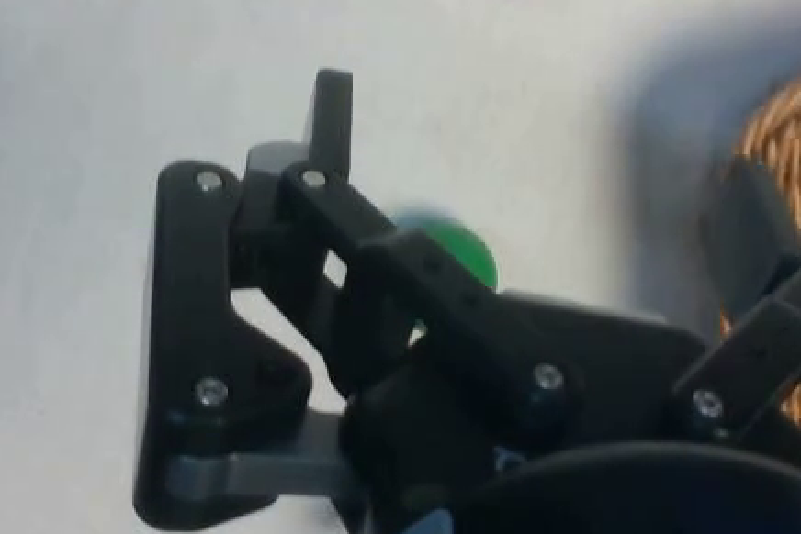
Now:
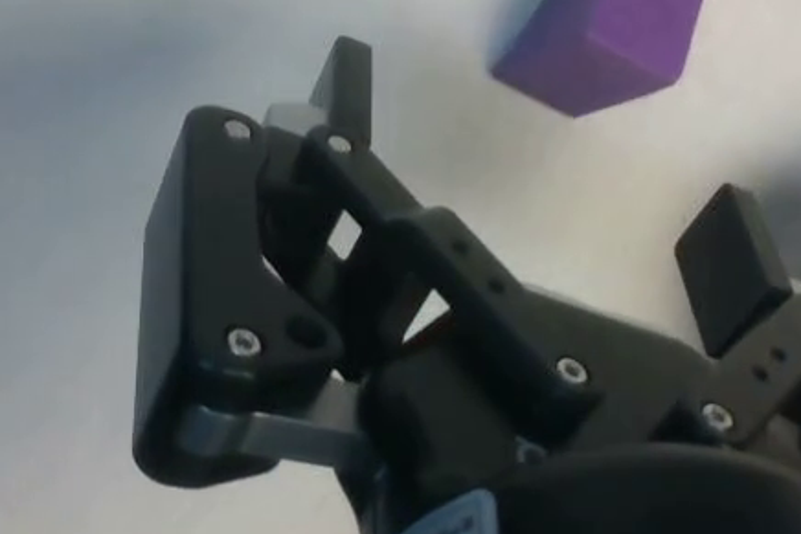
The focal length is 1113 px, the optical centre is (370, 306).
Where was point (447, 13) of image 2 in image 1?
out of view
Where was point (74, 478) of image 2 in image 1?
[118, 315]
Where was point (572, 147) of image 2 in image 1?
[511, 25]
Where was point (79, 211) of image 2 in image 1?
[128, 74]
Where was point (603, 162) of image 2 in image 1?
[536, 38]
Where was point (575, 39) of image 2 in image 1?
out of view
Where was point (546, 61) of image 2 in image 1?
out of view
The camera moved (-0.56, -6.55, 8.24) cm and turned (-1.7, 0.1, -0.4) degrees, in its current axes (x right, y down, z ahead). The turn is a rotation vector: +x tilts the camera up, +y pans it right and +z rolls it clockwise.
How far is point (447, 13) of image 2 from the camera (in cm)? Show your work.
In image 1: out of view, so can't triangulate
Estimated depth ≈ 27.0 cm
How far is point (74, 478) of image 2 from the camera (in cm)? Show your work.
In image 1: (118, 315)
Lens distortion: small
With the camera's turn undone = (118, 315) rotated by (1.7, -0.1, 0.4) degrees = (116, 280)
Shift in y = 280 - 478 = -198 px
Pixels from centre = 280 - 306 = -26 px
Depth = (focal length · move down - pixels from centre · move ahead) / shift = (1113 · (-6.55) - (-26) · 8.24) / (-198) = (-7290.15 - (-214.24)) / (-198) = -7075.91 / (-198) = 35.7 cm
